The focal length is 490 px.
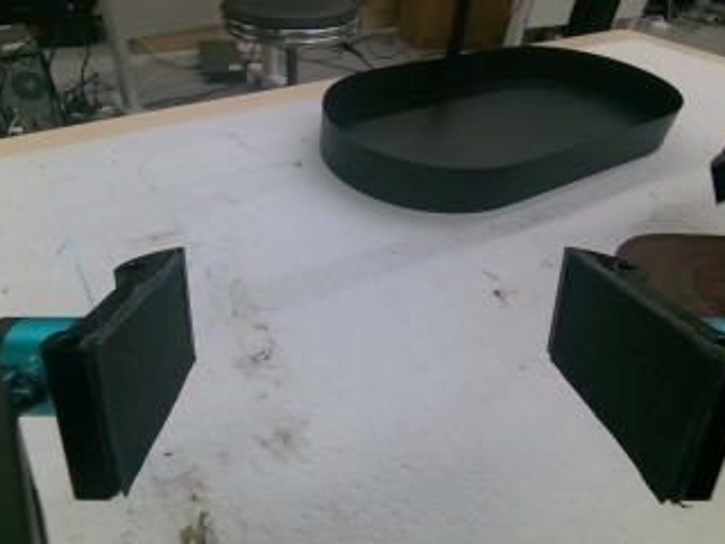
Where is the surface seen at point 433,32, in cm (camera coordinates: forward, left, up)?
(251.7, -35.9, 121.8)

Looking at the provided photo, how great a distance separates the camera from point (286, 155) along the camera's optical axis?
326 mm

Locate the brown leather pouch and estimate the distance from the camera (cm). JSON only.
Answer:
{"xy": [719, 266], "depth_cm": 22.9}

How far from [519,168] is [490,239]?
0.05 meters

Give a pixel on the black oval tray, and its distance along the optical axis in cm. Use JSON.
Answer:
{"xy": [499, 125], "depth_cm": 38.7}

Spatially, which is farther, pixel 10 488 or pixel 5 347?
pixel 5 347

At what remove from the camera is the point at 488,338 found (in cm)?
21.7

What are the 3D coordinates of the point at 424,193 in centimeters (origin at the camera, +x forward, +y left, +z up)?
(28.0, -3.5, 4.4)

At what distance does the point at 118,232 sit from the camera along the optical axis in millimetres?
249

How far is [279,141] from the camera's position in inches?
13.40

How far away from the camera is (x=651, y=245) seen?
23.7 cm

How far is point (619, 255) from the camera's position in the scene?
0.23 m

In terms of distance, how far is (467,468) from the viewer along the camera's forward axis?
171mm

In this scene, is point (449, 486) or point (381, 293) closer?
point (449, 486)

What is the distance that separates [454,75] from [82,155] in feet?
0.95

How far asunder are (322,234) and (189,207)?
79mm

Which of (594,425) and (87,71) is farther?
(87,71)

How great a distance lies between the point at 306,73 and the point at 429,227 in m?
1.99

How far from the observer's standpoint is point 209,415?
173 mm
